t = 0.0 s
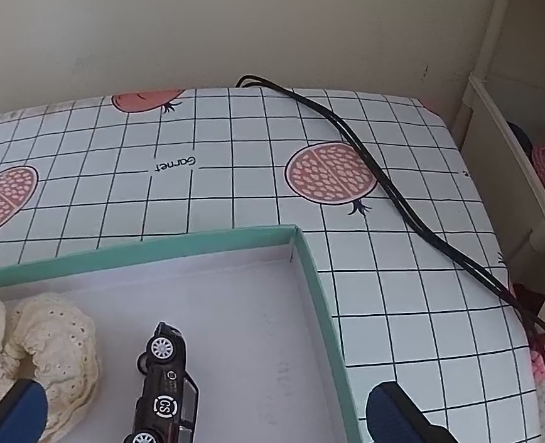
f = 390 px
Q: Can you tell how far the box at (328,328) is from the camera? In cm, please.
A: about 17.4 cm
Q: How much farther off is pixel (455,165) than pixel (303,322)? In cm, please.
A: about 9.2 cm
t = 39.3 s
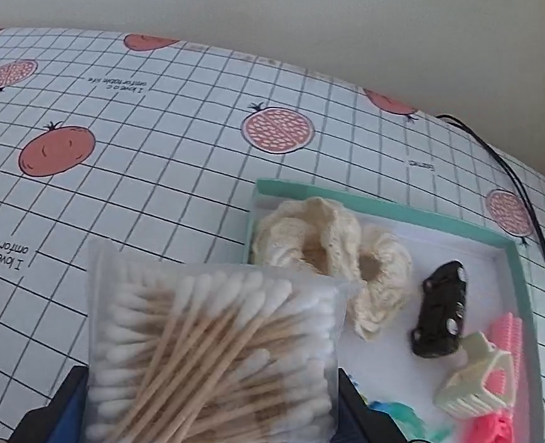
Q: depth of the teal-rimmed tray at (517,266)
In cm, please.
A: about 27.4 cm
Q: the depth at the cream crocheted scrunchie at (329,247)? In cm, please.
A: about 21.8 cm
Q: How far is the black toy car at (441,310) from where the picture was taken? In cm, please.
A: about 23.6 cm
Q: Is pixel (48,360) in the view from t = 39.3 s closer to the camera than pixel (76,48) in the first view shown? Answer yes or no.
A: yes
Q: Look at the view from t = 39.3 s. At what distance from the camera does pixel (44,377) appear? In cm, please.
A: about 18.6 cm
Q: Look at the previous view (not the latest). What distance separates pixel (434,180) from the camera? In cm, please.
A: about 28.1 cm
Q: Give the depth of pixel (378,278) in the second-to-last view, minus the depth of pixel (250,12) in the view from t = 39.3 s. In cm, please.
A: -22.2 cm
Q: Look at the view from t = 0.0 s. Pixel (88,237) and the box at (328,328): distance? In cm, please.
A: about 16.1 cm
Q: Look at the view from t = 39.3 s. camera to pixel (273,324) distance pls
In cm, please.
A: about 10.5 cm
